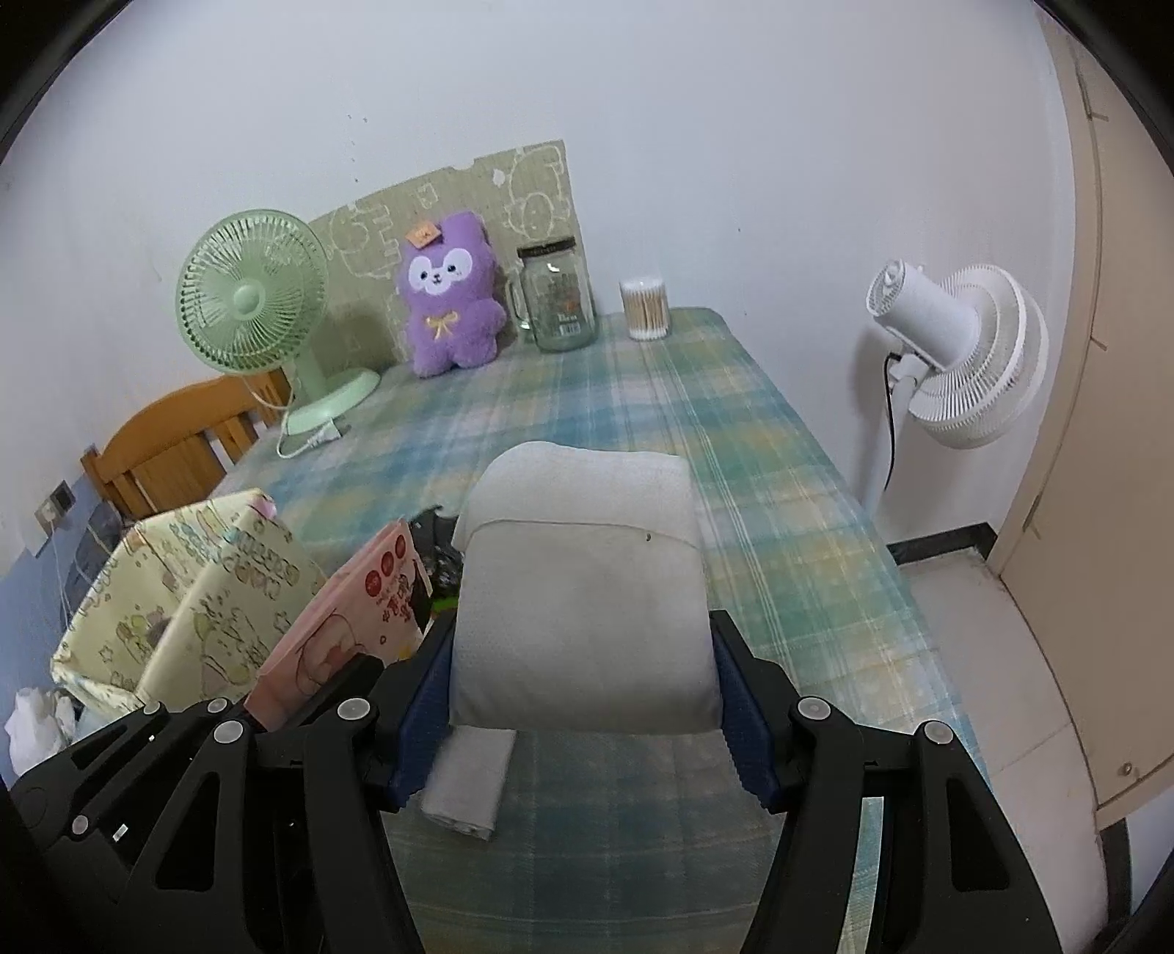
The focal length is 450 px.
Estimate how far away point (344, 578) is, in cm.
12.5
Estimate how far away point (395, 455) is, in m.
0.42
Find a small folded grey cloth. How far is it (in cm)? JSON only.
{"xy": [470, 778], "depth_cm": 16.2}
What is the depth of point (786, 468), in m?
0.29
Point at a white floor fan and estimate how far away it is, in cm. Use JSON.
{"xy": [954, 353], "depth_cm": 42.3}
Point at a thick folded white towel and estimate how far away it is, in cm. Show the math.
Pixel: (580, 573)
Edge pixels: (461, 584), (706, 590)
Span in pixels = sqrt((706 - 461)**2 + (590 - 584)**2) = 245 px
True span ~ 6.3 cm
Depth = focal length * true span / span in pixels = 450 * 6.3 / 245 = 11.6 cm
